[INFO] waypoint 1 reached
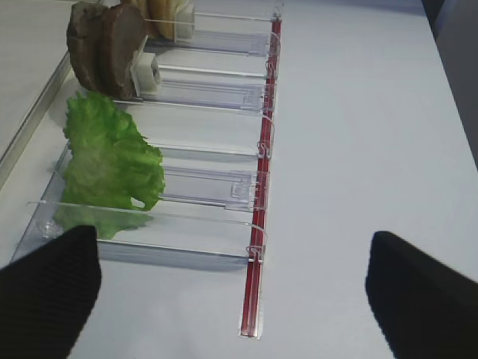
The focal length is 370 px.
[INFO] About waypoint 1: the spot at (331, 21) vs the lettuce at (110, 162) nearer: lettuce at (110, 162)
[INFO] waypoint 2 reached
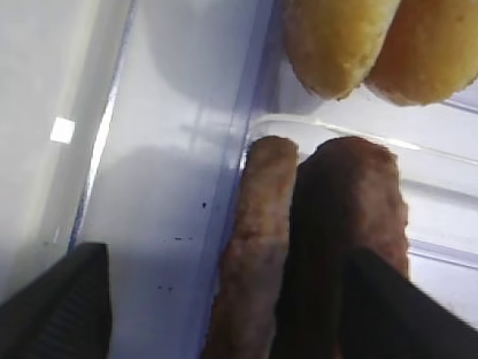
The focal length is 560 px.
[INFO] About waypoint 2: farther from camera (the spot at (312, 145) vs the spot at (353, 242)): spot at (312, 145)
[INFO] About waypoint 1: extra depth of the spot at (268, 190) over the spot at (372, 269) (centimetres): 22.2
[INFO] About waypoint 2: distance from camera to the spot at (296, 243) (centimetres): 17.7
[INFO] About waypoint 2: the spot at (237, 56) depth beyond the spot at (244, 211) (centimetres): 9.5
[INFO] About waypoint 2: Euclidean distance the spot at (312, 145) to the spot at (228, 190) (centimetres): 4.1
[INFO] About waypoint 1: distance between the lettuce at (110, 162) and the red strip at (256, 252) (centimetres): 13.4
